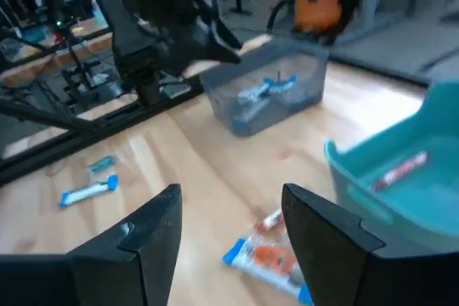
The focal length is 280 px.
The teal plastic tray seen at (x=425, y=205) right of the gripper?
Yes.
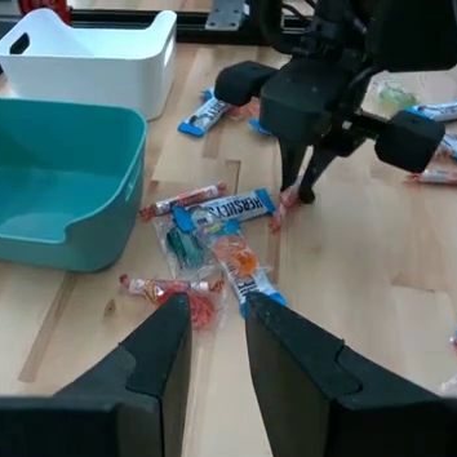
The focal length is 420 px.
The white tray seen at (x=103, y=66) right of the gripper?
No.
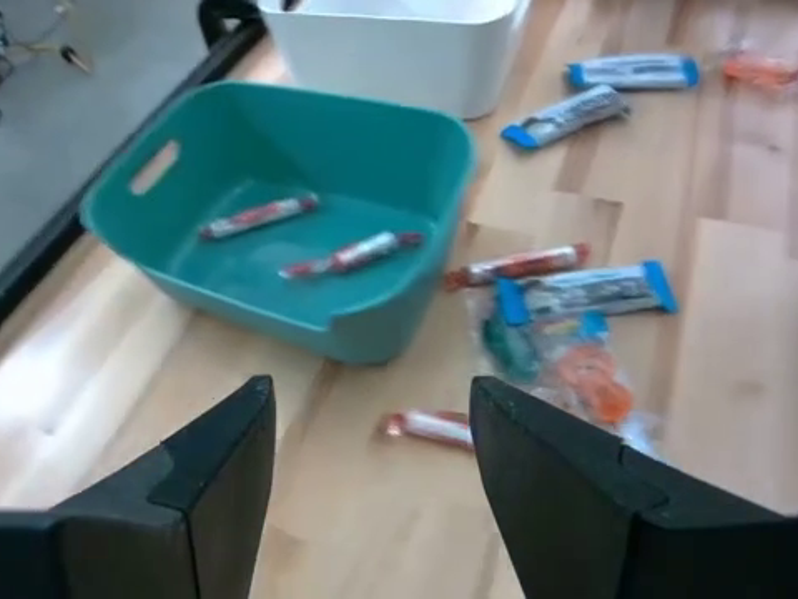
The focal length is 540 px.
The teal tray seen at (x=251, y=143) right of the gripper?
No.
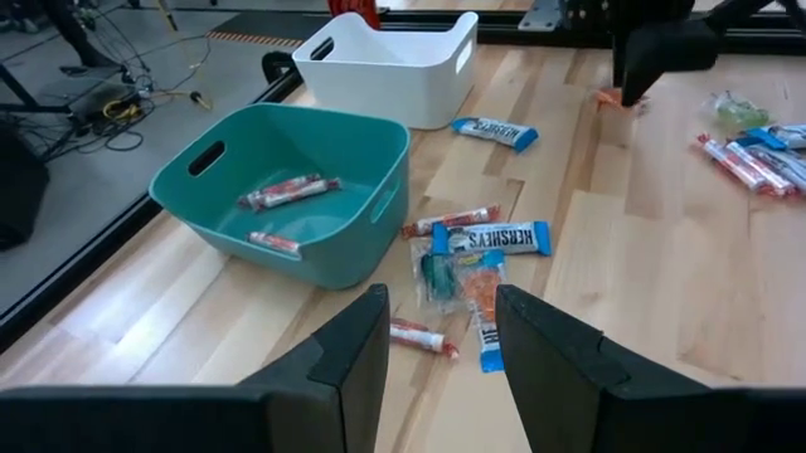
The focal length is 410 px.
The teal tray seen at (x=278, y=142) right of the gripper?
No.
